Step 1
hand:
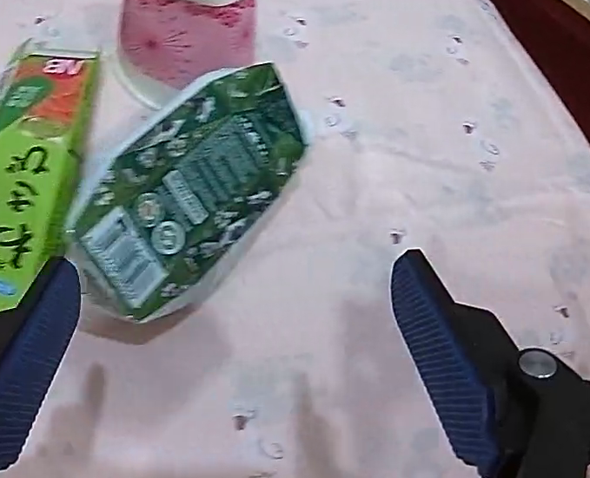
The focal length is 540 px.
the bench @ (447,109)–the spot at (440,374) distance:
26 centimetres
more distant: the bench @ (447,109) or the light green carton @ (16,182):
the bench
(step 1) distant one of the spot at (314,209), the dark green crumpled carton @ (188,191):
the spot at (314,209)
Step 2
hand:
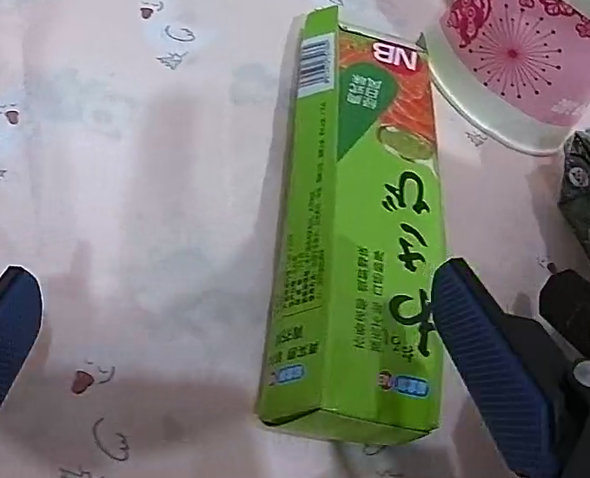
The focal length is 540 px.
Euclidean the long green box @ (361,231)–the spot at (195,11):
12 centimetres
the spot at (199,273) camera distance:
16 centimetres
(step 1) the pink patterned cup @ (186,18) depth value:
22 centimetres
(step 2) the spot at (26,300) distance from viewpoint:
11 centimetres
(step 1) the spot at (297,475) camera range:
19 centimetres
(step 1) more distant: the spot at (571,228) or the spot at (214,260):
the spot at (571,228)
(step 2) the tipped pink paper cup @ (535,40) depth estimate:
19 centimetres
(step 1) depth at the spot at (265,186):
22 centimetres
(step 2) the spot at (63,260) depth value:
15 centimetres
